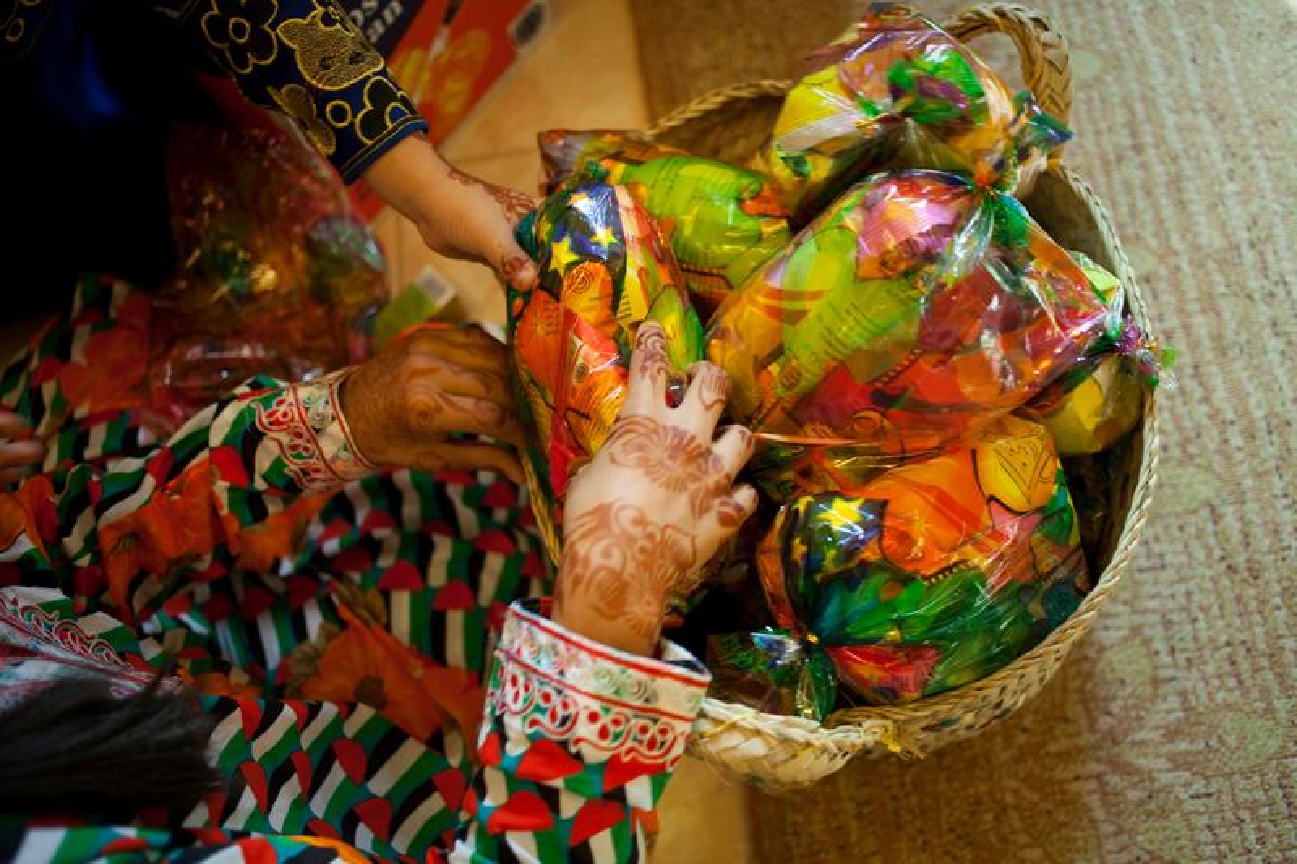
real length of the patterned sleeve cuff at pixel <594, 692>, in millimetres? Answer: 95mm
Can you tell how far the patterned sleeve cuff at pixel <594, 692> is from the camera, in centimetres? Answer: 69.1cm
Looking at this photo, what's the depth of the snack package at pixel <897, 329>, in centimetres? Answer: 76.3cm
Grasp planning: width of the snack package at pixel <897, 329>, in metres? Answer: 0.137m
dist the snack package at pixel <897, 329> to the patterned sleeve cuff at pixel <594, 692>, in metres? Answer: 0.240m
